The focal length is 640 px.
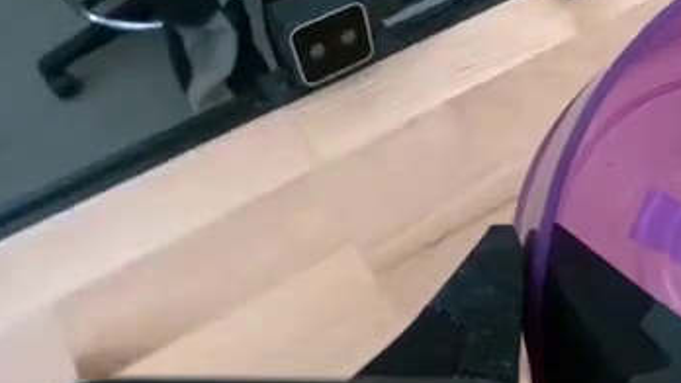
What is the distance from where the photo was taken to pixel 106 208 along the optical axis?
34.6cm

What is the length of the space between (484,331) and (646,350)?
17 millimetres

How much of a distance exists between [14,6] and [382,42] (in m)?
1.404

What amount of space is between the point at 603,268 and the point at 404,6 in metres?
0.293

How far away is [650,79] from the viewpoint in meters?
0.121

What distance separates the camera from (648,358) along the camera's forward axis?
0.059 meters

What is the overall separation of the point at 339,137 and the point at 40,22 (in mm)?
1344

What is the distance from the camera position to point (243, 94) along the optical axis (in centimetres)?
36.4

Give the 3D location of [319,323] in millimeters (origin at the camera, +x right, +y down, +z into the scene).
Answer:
(-8, 60, 300)

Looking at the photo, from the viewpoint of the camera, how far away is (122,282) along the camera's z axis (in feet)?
1.071

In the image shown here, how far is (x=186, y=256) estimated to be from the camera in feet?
1.070

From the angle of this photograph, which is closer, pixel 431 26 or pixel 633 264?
pixel 633 264

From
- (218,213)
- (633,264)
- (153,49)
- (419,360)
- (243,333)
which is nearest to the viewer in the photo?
(419,360)

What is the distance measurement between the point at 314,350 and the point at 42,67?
4.030 ft

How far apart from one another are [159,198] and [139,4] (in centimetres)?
108.9

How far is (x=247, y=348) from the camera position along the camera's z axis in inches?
11.85

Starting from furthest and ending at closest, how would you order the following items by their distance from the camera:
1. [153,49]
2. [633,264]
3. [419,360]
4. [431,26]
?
1. [153,49]
2. [431,26]
3. [633,264]
4. [419,360]

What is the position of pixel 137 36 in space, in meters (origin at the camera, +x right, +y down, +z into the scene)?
(-0.418, -0.329, 1.402)

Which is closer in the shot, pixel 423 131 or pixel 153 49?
pixel 423 131

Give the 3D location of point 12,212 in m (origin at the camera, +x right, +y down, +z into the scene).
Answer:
(-0.162, 0.009, 0.353)

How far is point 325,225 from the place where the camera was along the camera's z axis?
321 mm

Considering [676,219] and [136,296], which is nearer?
[676,219]

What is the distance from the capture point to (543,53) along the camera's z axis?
347mm
